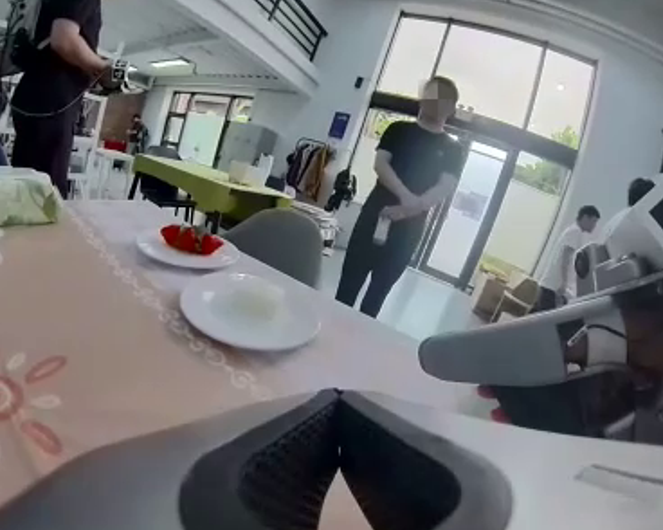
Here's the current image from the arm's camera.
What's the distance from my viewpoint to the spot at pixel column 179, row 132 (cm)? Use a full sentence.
The spot at pixel column 179, row 132 is at a depth of 495.8 centimetres.
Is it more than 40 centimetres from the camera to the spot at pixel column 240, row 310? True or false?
False
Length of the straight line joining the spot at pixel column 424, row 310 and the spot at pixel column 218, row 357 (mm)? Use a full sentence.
The straight-line distance between the spot at pixel column 424, row 310 and the spot at pixel column 218, row 357 is 2816 millimetres.
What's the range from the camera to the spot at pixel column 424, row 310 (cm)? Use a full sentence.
Relative to the camera, the spot at pixel column 424, row 310 sits at a depth of 277.7 centimetres.
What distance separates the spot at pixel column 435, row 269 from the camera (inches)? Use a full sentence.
The estimated depth of the spot at pixel column 435, row 269 from the camera is 158.7 inches.
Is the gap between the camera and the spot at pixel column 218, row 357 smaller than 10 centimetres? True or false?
False
